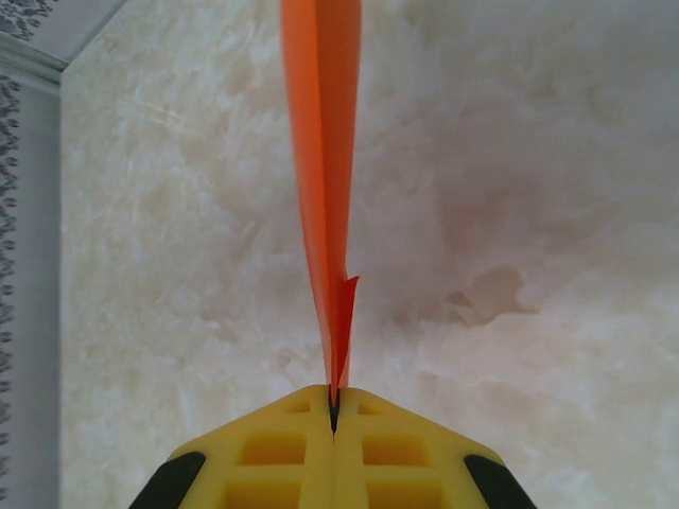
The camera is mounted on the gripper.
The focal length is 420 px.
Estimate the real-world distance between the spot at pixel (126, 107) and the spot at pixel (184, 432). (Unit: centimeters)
approximately 35.5 centimeters
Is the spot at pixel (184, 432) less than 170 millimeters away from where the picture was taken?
no
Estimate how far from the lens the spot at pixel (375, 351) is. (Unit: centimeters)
approximately 25.5 centimeters
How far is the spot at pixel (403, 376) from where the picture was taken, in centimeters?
approximately 24.2 centimeters
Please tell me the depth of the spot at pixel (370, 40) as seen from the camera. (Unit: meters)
approximately 0.279 meters
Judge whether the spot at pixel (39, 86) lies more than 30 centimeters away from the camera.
yes
